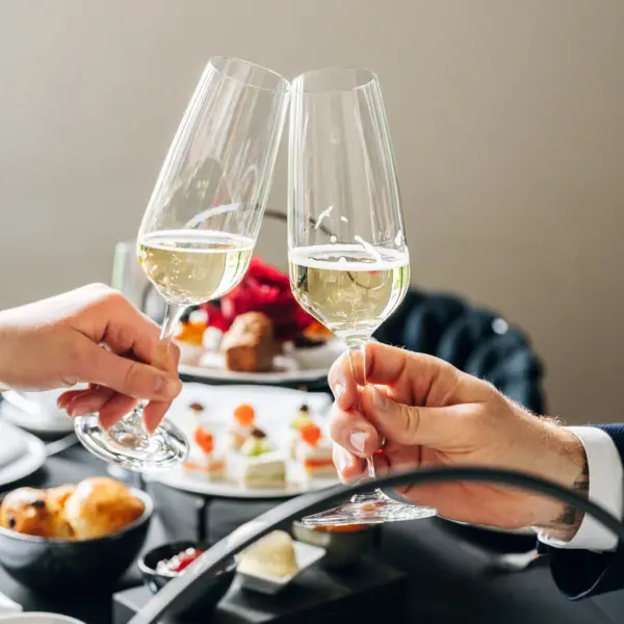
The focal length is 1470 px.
The maximum extent of the clinking wine glass at (347, 234) is roughly 245 mm.
A grasp on the clinking wine glass at (347, 234) requires a jaw opening of about 63 mm.
The physical width of the bread roll at (101, 508) comes out to 50 mm.
The distance separating the small white dish at (281, 582) and the bread roll at (101, 508) is roughly 137 mm.
